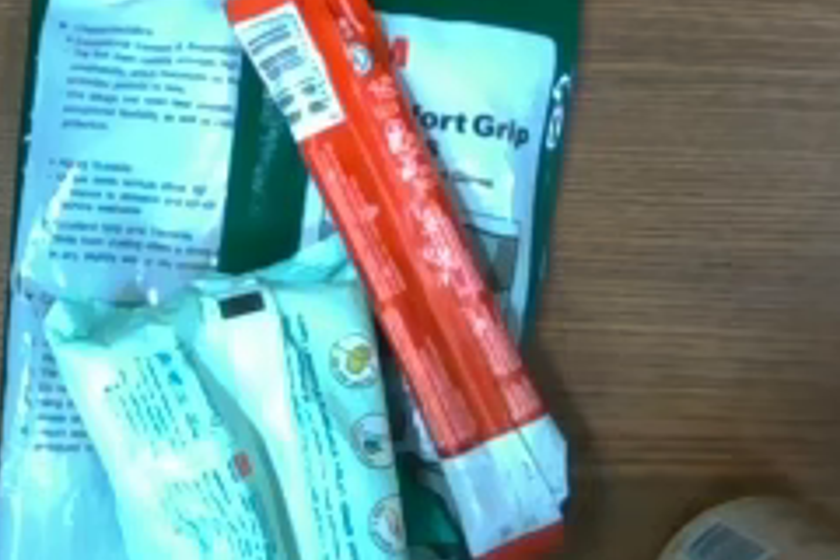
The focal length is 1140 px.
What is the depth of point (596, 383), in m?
0.302
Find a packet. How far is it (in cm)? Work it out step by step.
Position in the image: (225, 390)
Edge pixels: (128, 545), (395, 487)
Size in the image = √((395 - 128)² + (545 - 487)²) = 273 px
Real size ≈ 6.2 cm
Distance from the camera = focal length × real size / size in the image = 1140 × 6.2 / 273 = 25.9 cm
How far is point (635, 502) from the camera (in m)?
0.302
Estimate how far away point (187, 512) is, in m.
0.250
